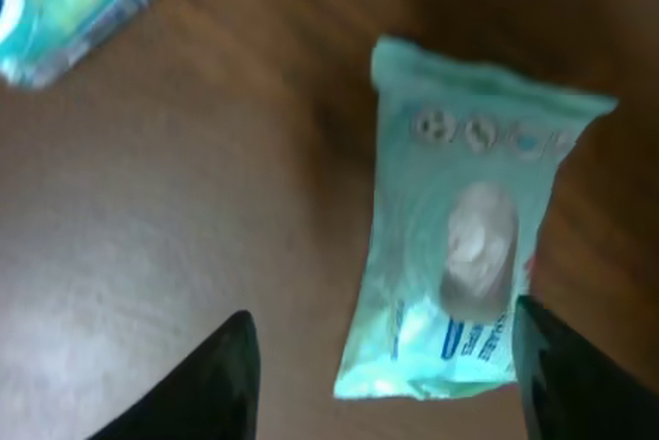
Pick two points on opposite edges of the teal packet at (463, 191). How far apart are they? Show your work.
Actual size ≈ 12.3 cm
Opposite edges: (408, 396), (497, 68)
Size in pixels = √((497 - 408)² + (396 - 68)²) = 340 px
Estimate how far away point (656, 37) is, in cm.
20.9
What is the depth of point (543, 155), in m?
0.161
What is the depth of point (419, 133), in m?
0.156
